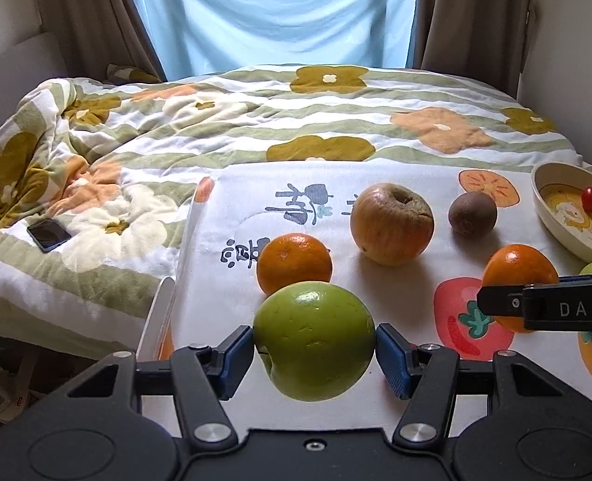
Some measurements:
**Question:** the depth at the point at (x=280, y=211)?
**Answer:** About 37.0cm.

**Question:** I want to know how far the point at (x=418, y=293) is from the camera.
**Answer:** About 28.5cm.

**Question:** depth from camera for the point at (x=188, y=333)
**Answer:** About 26.4cm.

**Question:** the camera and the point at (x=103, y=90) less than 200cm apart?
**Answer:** Yep.

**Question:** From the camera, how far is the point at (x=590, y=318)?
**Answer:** About 9.8cm.

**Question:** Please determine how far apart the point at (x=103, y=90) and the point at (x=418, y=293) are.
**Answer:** About 142.2cm.

